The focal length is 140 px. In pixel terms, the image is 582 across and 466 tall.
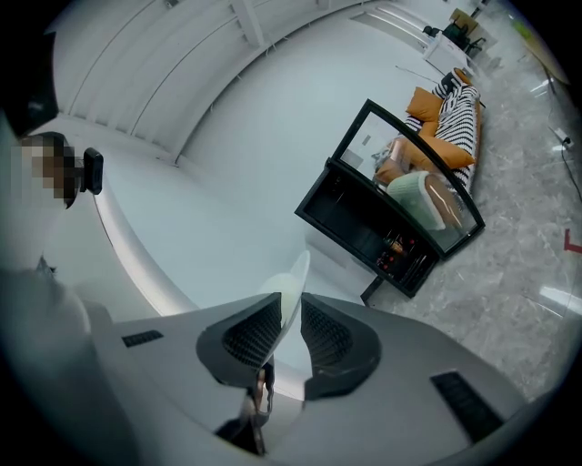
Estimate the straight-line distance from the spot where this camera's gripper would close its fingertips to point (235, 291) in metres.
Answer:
0.435

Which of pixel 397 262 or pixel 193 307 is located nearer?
pixel 193 307

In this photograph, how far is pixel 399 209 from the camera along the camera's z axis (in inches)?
25.22

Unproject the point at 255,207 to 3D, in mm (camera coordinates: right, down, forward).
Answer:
(-338, -207, 1281)

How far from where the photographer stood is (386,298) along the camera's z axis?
0.934 meters

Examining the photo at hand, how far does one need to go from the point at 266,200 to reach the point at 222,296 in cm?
99.0

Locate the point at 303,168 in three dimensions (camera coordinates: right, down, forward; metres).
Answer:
(0.116, -0.544, 1.187)

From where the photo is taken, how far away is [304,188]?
1.201 metres

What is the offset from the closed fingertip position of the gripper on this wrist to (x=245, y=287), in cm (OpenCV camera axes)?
(-17.2, 18.2, 40.8)

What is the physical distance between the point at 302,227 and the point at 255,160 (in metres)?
0.791

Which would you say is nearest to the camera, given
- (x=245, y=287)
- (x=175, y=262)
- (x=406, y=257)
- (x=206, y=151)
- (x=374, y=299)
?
(x=175, y=262)

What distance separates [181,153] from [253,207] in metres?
1.318

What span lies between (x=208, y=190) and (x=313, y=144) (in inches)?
46.56

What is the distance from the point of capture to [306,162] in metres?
1.178

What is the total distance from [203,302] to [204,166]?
61.54 inches

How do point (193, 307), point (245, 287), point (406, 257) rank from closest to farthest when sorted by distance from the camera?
point (193, 307) < point (245, 287) < point (406, 257)

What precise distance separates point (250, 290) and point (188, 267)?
0.814 feet

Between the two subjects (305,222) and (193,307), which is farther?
(305,222)

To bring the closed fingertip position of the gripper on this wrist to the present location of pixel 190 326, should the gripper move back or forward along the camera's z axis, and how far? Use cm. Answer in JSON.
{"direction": "back", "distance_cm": 5.7}

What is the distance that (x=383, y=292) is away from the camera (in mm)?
1013

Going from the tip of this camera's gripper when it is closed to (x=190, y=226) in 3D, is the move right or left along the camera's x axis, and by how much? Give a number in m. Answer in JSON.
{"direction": "left", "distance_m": 0.514}

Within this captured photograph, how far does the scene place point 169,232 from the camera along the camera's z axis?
1.559 ft

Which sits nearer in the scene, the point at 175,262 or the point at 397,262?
the point at 175,262

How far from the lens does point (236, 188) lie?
1298 millimetres

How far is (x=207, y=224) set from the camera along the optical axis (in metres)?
0.762

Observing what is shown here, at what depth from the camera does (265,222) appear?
127.6 centimetres

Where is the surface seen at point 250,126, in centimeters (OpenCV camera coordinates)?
(-42.3, -107.8, 123.2)
